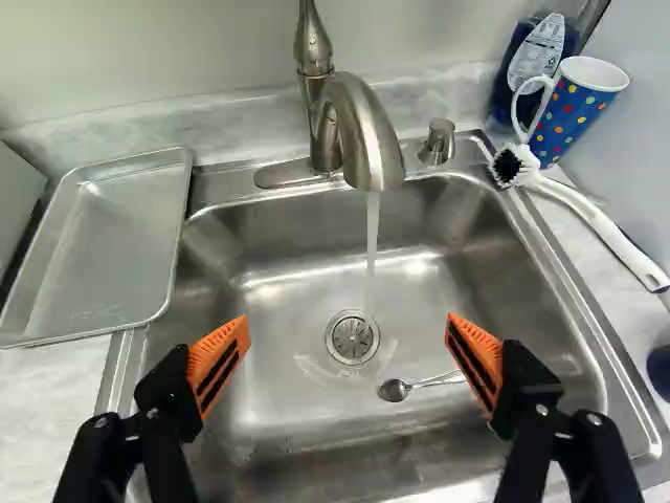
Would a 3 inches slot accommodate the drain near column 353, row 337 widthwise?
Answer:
No
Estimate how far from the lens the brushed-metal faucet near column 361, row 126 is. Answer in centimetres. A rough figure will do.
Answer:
That's 19 centimetres.
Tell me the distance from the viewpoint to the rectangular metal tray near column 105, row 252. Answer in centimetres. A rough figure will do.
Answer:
The depth is 37 centimetres.
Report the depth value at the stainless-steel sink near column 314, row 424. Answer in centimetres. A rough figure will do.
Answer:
Approximately 44 centimetres.
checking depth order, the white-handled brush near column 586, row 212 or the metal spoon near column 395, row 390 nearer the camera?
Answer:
The nearer one is the white-handled brush.
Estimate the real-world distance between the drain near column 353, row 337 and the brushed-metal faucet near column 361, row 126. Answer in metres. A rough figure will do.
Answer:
Somewhere around 0.42 metres.
